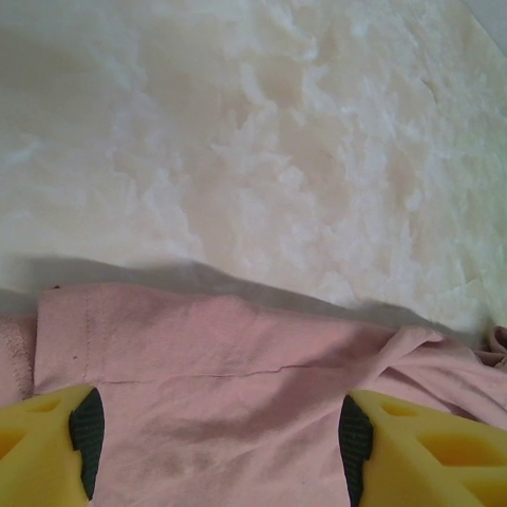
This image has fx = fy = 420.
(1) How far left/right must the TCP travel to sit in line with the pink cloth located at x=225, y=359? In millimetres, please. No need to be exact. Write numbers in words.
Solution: Right by two millimetres
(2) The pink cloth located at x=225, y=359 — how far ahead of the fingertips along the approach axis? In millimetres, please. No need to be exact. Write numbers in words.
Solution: Eighty-nine millimetres
